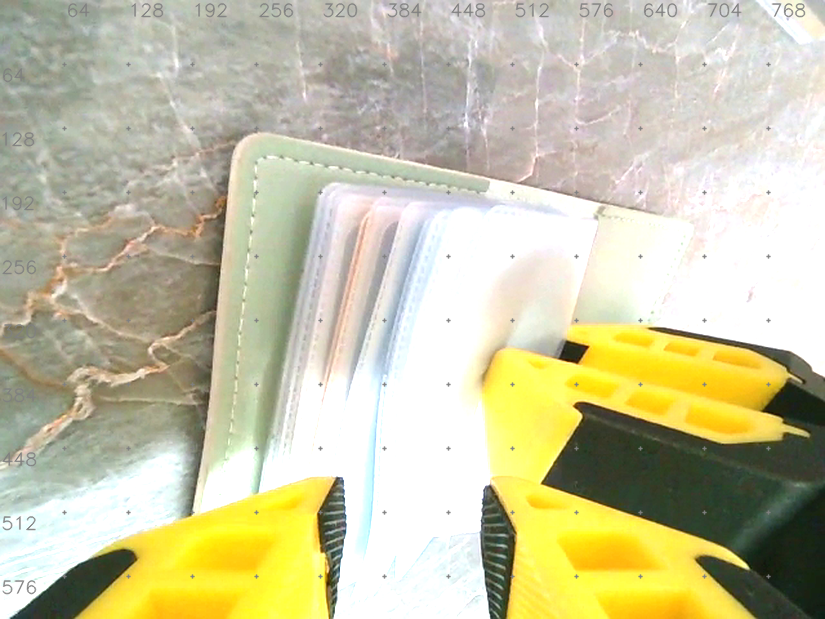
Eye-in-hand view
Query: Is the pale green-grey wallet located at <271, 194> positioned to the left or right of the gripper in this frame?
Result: left
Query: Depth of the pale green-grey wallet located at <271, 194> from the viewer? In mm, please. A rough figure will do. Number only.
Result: 88
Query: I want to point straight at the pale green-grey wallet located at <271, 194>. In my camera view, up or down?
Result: up
